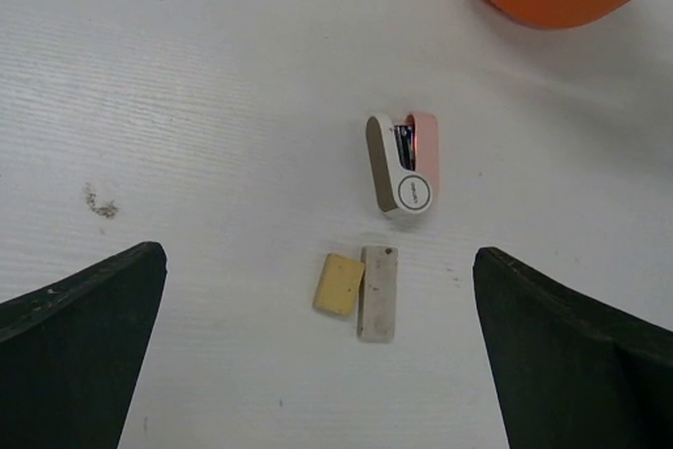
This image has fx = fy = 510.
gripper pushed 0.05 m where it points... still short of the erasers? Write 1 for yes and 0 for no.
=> 1
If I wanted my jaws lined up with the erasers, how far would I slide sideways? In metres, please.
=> 0.008 right
